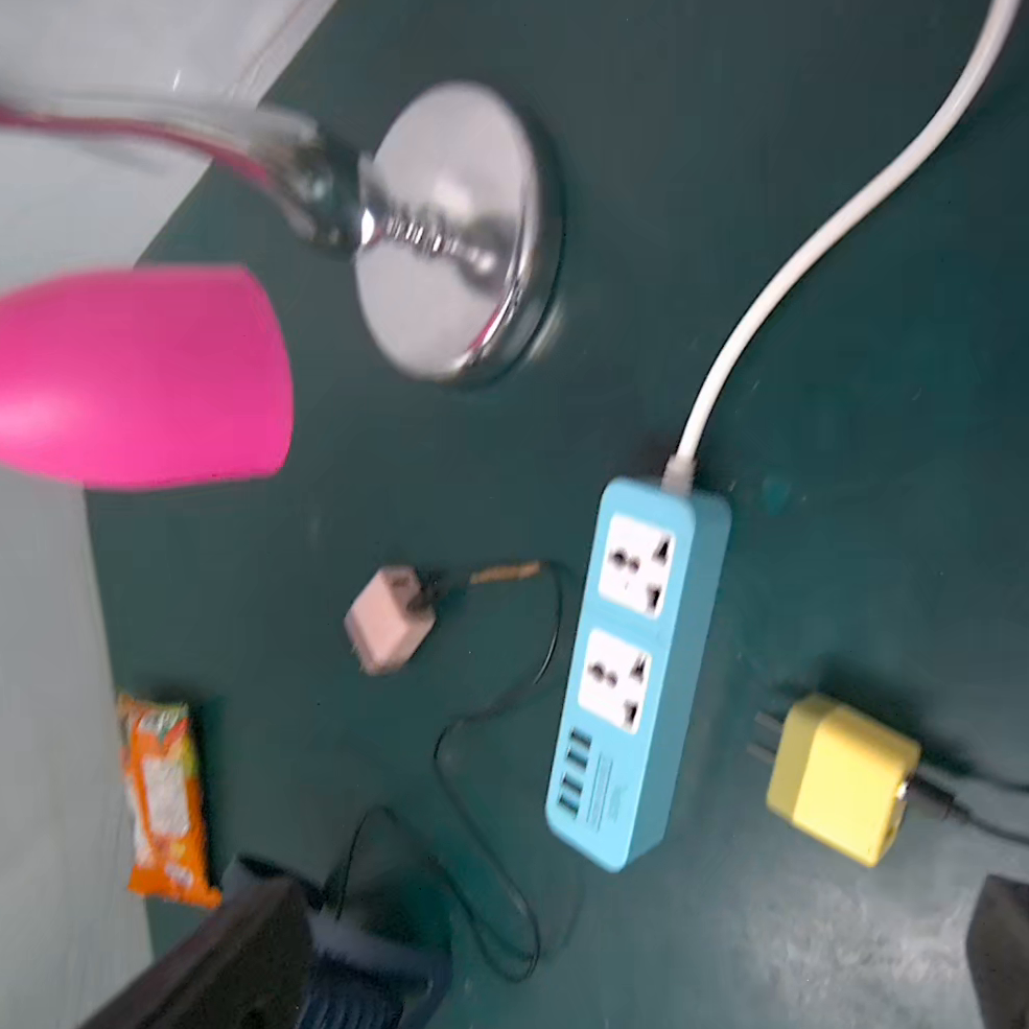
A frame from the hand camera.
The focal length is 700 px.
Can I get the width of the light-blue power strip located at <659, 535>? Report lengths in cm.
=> About 5.6 cm across.
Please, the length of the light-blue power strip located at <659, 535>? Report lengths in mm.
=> It's 159 mm long.
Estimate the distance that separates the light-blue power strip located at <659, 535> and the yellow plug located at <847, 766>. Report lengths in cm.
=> About 10.9 cm apart.
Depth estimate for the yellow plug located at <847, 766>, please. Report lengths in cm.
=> It's roughly 25.7 cm from the lens.
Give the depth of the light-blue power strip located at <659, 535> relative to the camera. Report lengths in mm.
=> Its depth is about 295 mm.
